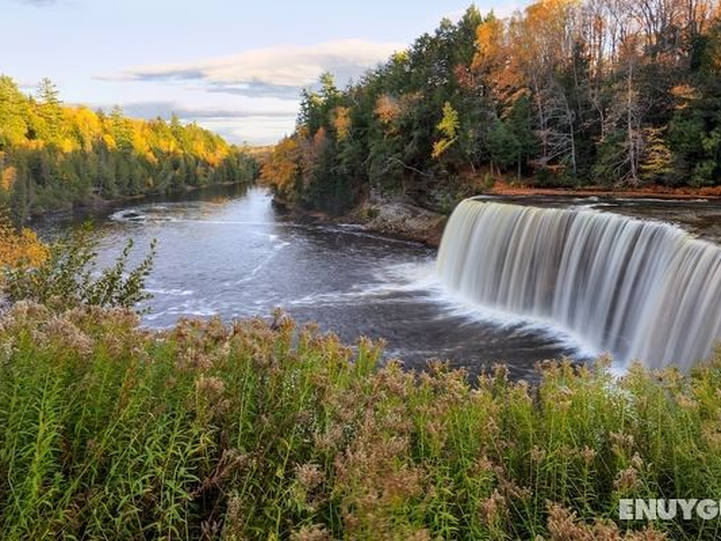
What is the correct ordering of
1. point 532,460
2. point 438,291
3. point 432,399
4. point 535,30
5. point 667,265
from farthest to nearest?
1. point 535,30
2. point 438,291
3. point 667,265
4. point 432,399
5. point 532,460

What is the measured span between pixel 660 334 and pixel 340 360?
1088cm

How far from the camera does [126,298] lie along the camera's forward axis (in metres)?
10.6

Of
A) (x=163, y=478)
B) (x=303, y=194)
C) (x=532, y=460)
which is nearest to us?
(x=163, y=478)

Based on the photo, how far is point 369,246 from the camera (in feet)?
113

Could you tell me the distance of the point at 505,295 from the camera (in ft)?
68.4

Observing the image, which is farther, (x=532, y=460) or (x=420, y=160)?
(x=420, y=160)

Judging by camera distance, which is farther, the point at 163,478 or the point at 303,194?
the point at 303,194

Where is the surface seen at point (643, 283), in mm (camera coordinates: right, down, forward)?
(7619, 344, 14677)

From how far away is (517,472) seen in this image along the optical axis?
12.9ft

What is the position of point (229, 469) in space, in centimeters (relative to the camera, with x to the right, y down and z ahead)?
(-78, 119, 333)

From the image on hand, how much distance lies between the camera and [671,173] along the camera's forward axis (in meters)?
26.1

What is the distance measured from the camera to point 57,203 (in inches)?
2581

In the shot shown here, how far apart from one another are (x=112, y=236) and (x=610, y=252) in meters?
35.8

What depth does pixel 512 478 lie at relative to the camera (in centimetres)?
377

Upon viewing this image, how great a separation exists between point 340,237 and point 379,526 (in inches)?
1414

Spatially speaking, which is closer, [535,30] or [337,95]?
[535,30]

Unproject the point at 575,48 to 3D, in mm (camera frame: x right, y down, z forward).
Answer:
(14562, -15060, 37001)

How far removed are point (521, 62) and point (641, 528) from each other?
38.4 meters

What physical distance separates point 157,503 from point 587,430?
296cm

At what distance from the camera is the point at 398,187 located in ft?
139

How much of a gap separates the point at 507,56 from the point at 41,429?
135 ft

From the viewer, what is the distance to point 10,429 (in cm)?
313
